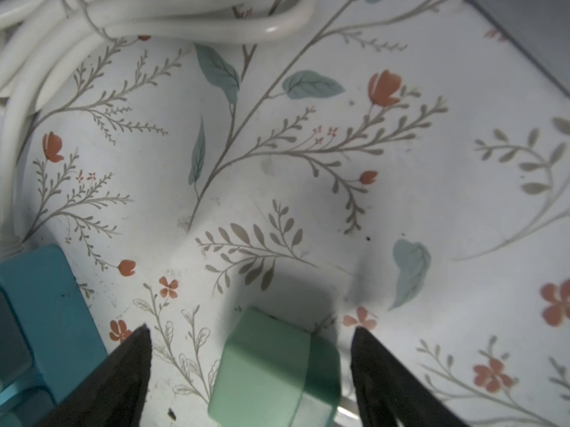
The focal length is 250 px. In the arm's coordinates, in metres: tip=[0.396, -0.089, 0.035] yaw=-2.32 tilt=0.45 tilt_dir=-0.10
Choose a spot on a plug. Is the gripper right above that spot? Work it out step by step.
Plug: at (275, 370)
Going straight down, the gripper lands at: (253, 328)
Error right in the picture ~ 0.010 m
Error up in the picture ~ -0.010 m
Picture right, in the arm's axes = (cos(yaw), sin(yaw)) = (cos(-2.32), sin(-2.32)) = (-0.681, -0.732)
Picture up, in the arm's axes = (-sin(yaw), cos(yaw)) = (0.732, -0.681)
Move = error right * picture right + error up * picture up = 0.010 * (-0.681, -0.732) + (-0.010) * (0.732, -0.681) = (-0.014, -0.001) m
New position = tip + move = (0.396, -0.089) + (-0.014, -0.001) = (0.382, -0.090) m
Length of the move = sqrt((-0.014)**2 + (-0.001)**2) = 0.014 m
Lined up (within 0.02 m)? 0.014 < 0.02, so yes
